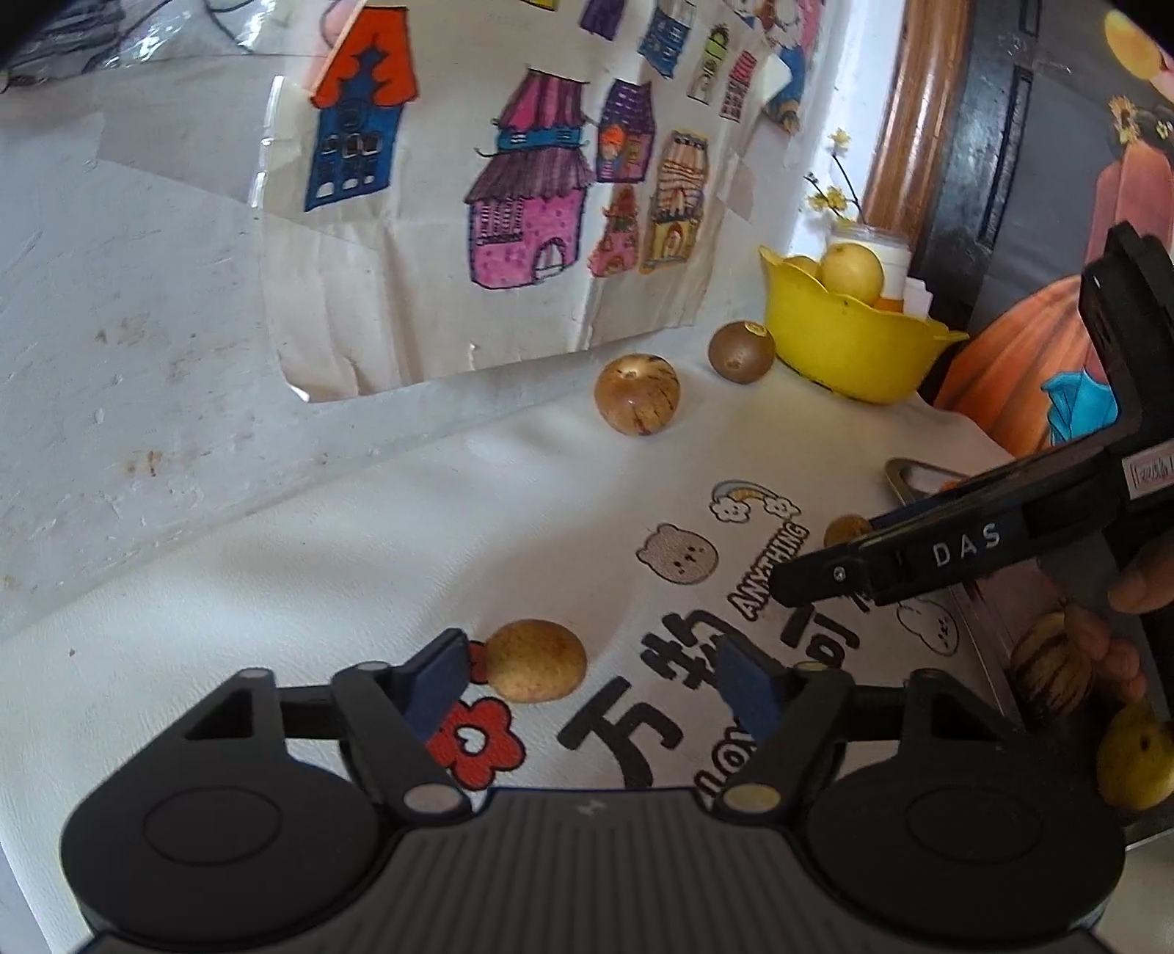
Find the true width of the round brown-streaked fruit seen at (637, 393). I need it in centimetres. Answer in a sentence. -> The round brown-streaked fruit seen at (637, 393) has a width of 4.8 centimetres.
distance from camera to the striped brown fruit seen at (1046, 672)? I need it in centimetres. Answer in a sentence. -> From the lens, the striped brown fruit seen at (1046, 672) is about 17.0 centimetres away.
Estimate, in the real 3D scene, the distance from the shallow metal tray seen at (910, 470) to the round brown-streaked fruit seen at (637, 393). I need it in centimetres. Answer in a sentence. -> The distance from the shallow metal tray seen at (910, 470) to the round brown-streaked fruit seen at (637, 393) is 21.3 centimetres.
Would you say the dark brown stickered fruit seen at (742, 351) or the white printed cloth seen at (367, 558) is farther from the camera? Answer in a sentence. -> Depth comparison of the dark brown stickered fruit seen at (742, 351) and the white printed cloth seen at (367, 558): the farther is the dark brown stickered fruit.
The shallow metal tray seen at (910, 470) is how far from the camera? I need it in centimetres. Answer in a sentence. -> From where the picture was taken, the shallow metal tray seen at (910, 470) is about 34.2 centimetres away.
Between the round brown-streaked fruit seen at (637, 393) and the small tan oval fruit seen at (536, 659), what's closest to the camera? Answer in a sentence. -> Weighing the round brown-streaked fruit seen at (637, 393) against the small tan oval fruit seen at (536, 659) for camera distance, the nearer is the small tan oval fruit.
